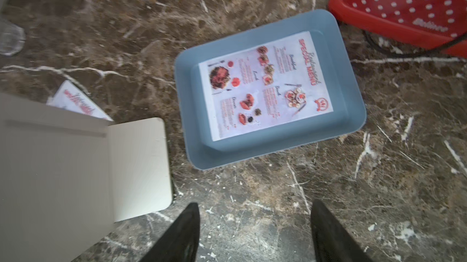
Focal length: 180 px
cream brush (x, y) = Not visible
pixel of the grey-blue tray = <192, 114>
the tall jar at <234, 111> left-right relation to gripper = Not in view
